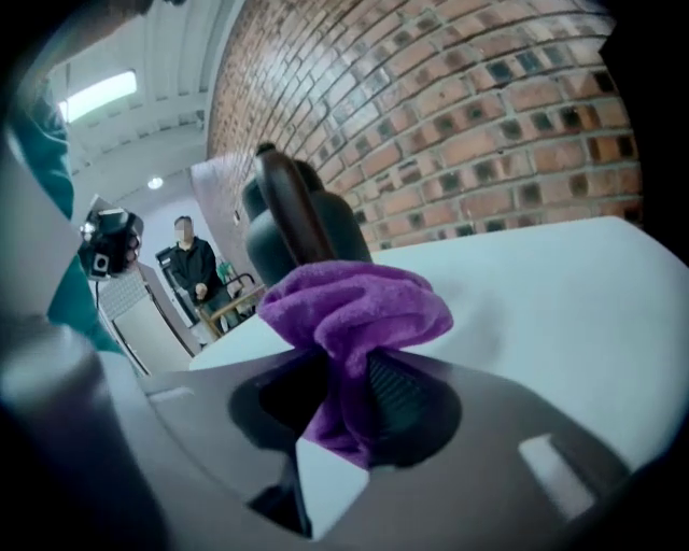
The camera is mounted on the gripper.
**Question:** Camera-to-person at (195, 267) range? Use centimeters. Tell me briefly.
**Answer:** 127.1 centimeters or so.

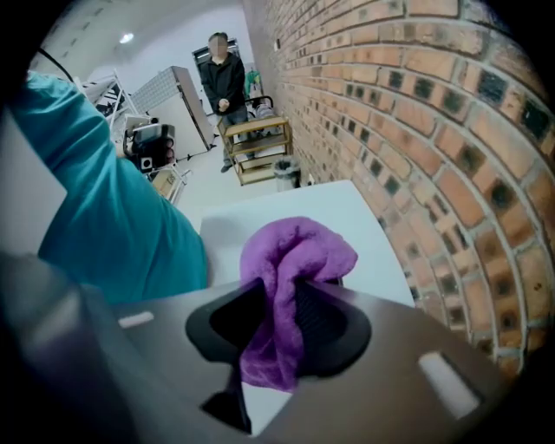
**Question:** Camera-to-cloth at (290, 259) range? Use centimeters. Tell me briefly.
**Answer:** 10.3 centimeters or so.

